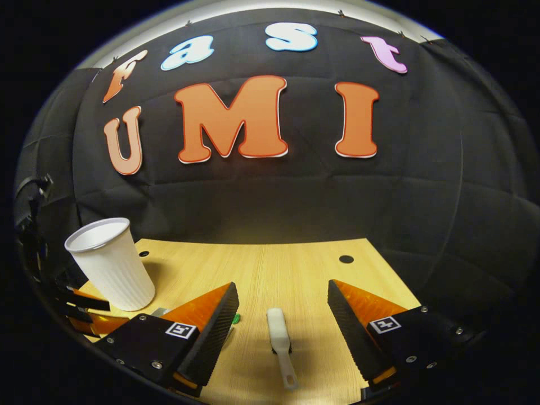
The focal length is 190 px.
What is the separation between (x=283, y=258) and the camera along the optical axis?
55.3 cm

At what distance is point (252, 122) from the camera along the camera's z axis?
46.3 centimetres

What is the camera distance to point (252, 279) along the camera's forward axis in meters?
0.46

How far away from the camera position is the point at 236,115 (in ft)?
1.48

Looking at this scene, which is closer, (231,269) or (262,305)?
(262,305)

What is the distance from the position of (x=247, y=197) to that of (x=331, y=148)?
0.31m

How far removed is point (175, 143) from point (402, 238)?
3.050 ft

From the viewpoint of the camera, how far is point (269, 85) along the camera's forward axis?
424 millimetres

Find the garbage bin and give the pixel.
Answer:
(109, 264)

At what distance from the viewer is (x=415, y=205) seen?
0.55 metres

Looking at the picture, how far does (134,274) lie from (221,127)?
1.632 feet

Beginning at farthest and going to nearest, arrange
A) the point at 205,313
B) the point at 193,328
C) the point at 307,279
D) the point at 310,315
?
the point at 307,279 > the point at 310,315 > the point at 205,313 > the point at 193,328

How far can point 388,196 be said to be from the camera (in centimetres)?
56.7

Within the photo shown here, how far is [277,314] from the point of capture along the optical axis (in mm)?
289

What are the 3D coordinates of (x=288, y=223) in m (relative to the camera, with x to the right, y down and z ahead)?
(0.063, 0.078, 0.603)

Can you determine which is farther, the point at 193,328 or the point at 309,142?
the point at 309,142

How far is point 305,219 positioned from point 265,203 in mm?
147

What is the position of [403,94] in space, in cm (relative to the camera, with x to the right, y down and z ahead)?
(51.8, -49.3, 43.8)

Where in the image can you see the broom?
[279,342]
